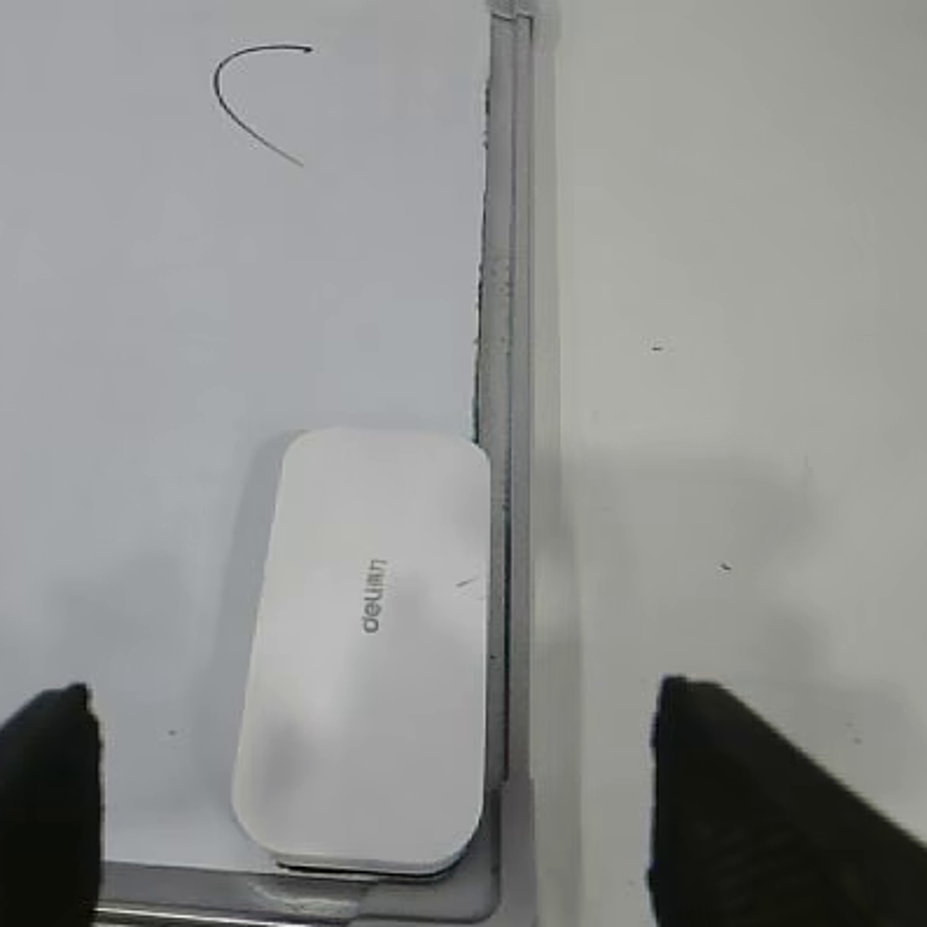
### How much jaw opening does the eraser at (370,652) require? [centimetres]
6.1

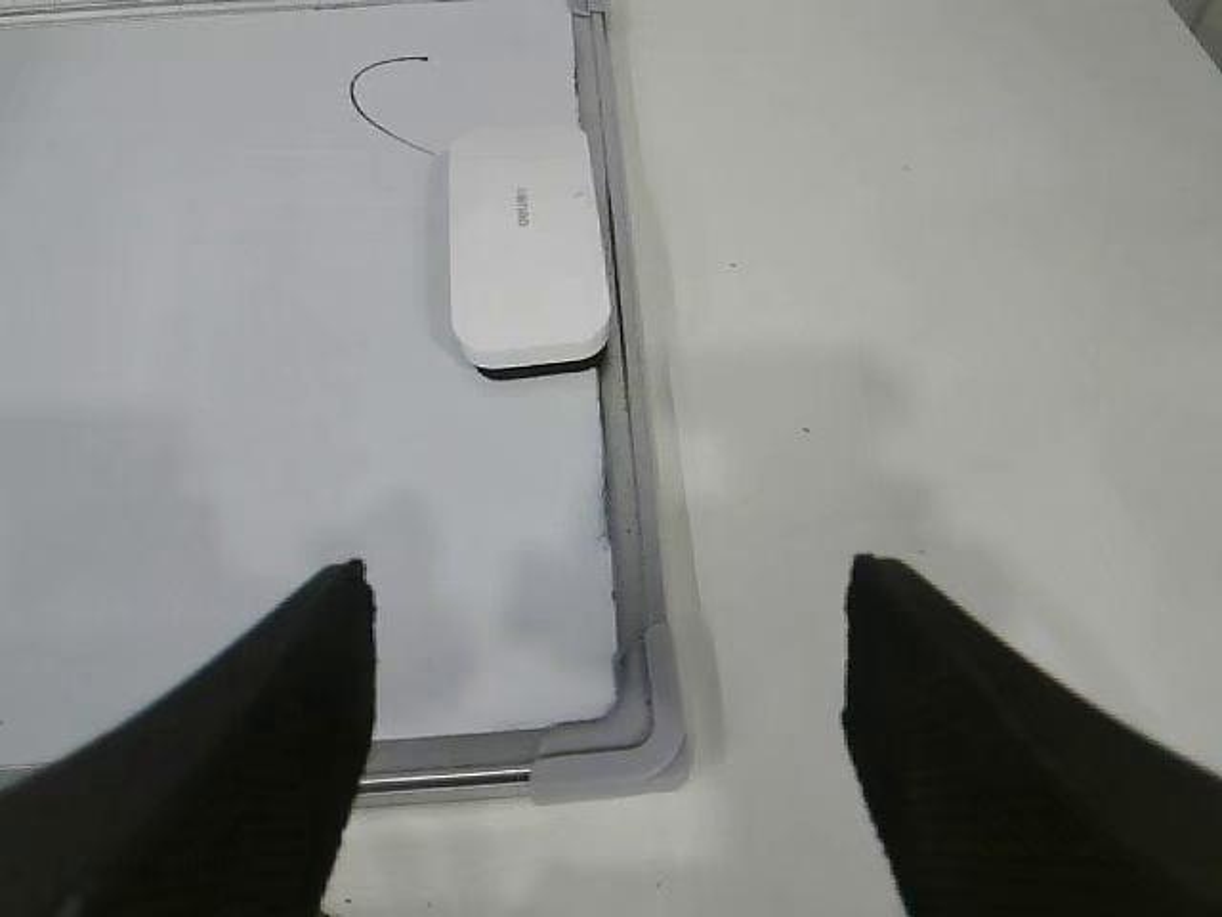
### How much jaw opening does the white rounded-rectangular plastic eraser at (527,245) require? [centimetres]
6.4

